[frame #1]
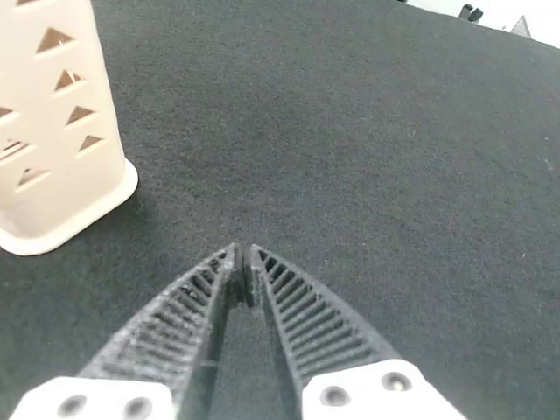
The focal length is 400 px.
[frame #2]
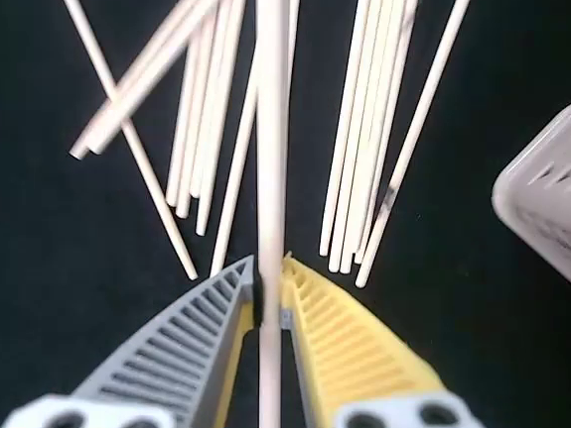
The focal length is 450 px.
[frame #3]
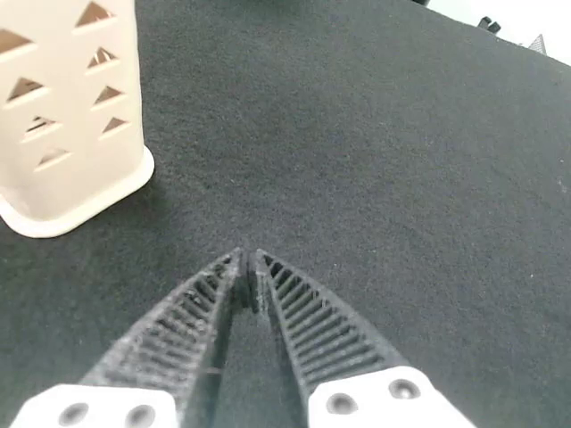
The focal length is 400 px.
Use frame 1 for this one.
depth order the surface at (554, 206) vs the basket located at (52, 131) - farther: The surface at (554, 206).
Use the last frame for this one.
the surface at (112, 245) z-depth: 18.8 cm.
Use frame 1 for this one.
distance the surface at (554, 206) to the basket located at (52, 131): 26.8 cm.
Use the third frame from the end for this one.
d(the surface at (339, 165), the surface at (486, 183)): 9.1 cm.
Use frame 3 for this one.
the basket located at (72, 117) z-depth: 15.3 cm.
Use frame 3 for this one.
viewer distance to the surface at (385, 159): 25.9 cm.
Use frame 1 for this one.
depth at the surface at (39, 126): 14.3 cm.
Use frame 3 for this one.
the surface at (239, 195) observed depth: 22.0 cm.
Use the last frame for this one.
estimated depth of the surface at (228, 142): 23.9 cm.
